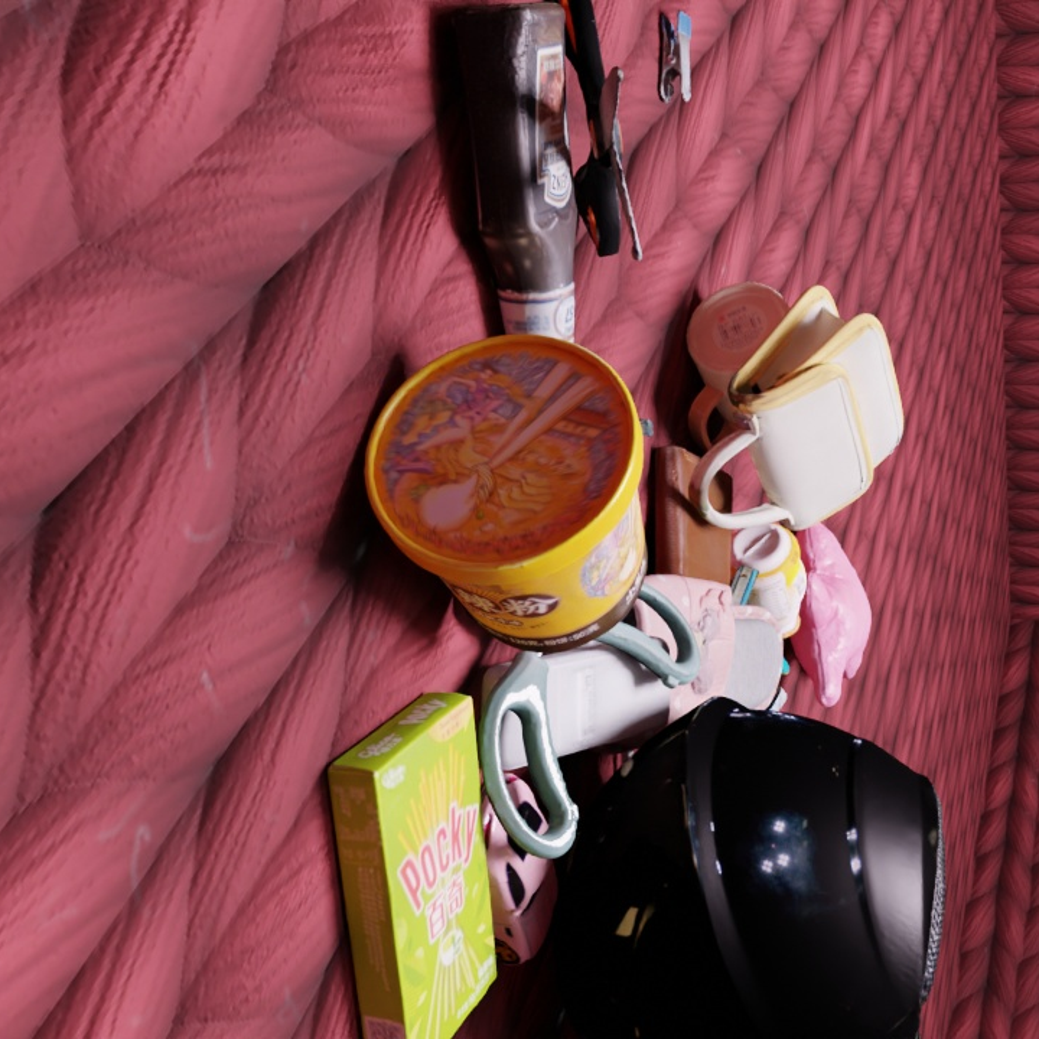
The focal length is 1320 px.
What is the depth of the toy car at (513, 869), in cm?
69.7
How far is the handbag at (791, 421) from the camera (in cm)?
93.6
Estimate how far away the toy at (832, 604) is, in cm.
128.1
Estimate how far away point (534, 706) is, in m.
0.693
